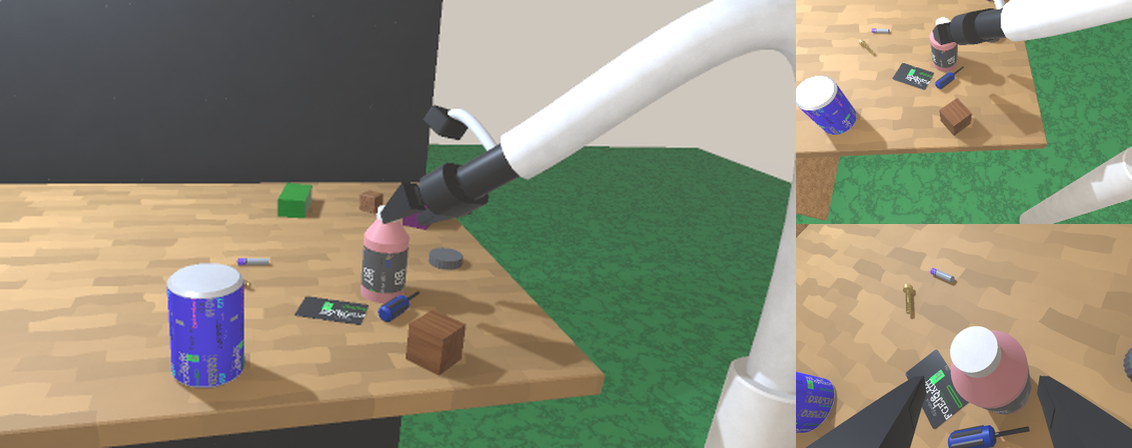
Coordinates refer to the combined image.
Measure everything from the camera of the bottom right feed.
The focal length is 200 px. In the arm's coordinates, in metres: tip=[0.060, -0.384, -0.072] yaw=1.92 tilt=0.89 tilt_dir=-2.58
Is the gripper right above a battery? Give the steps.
Battery: at (942, 275)
Where the gripper would land, going straight down: (987, 389)
Offset right in the picture ≈ -0.089 m
Offset up in the picture ≈ 0.193 m
Picture right, in the arm's axes = (cos(yaw), sin(yaw)) = (cos(1.92), sin(1.92)) = (-0.342, 0.940)
Picture up, in the arm's axes = (-sin(yaw), cos(yaw)) = (-0.940, -0.342)
Move = offset right * picture right + offset up * picture up = -0.089 * (-0.342, 0.940) + 0.193 * (-0.940, -0.342) = (-0.151, -0.150) m
New position = tip + move = (0.060, -0.384) + (-0.151, -0.150) = (-0.091, -0.534) m
Distance to move = sqrt((-0.151)^2 + (-0.150)^2) = 0.213 m
Lined up (within 0.02 m)? 0.213 >= 0.02, so no
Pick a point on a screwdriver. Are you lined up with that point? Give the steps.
Screwdriver: at (977, 439)
Where the gripper would land, going straight down: (987, 389)
Offset right in the picture ≈ -0.028 m
Offset up in the picture ≈ -0.033 m
Picture right, in the arm's axes = (cos(yaw), sin(yaw)) = (cos(1.92), sin(1.92)) = (-0.342, 0.940)
Picture up, in the arm's axes = (-sin(yaw), cos(yaw)) = (-0.940, -0.342)
Move = offset right * picture right + offset up * picture up = -0.028 * (-0.342, 0.940) + (-0.033) * (-0.940, -0.342) = (0.041, -0.015) m
New position = tip + move = (0.060, -0.384) + (0.041, -0.015) = (0.101, -0.399) m
Distance to move = sqrt(0.041^2 + (-0.015)^2) = 0.044 m
Lined up (within 0.02 m)? 0.044 >= 0.02, so no
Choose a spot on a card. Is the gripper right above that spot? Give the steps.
Card: at (937, 389)
Where the gripper would land, going straight down: (987, 389)
Offset right in the picture ≈ -0.085 m
Offset up in the picture ≈ 0.020 m
Picture right, in the arm's axes = (cos(yaw), sin(yaw)) = (cos(1.92), sin(1.92)) = (-0.342, 0.940)
Picture up, in the arm's axes = (-sin(yaw), cos(yaw)) = (-0.940, -0.342)
Move = offset right * picture right + offset up * picture up = -0.085 * (-0.342, 0.940) + 0.020 * (-0.940, -0.342) = (0.010, -0.087) m
New position = tip + move = (0.060, -0.384) + (0.010, -0.087) = (0.070, -0.471) m
Distance to move = sqrt(0.010^2 + (-0.087)^2) = 0.088 m
Lined up (within 0.02 m)? 0.088 >= 0.02, so no
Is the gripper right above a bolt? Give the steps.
Bolt: at (908, 292)
Where the gripper would land, going straight down: (987, 389)
Offset right in the picture ≈ -0.146 m
Offset up in the picture ≈ 0.171 m
Picture right, in the arm's axes = (cos(yaw), sin(yaw)) = (cos(1.92), sin(1.92)) = (-0.342, 0.940)
Picture up, in the arm's axes = (-sin(yaw), cos(yaw)) = (-0.940, -0.342)
Move = offset right * picture right + offset up * picture up = -0.146 * (-0.342, 0.940) + 0.171 * (-0.940, -0.342) = (-0.111, -0.196) m
New position = tip + move = (0.060, -0.384) + (-0.111, -0.196) = (-0.051, -0.580) m
Distance to move = sqrt((-0.111)^2 + (-0.196)^2) = 0.225 m
Lined up (within 0.02 m)? 0.225 >= 0.02, so no
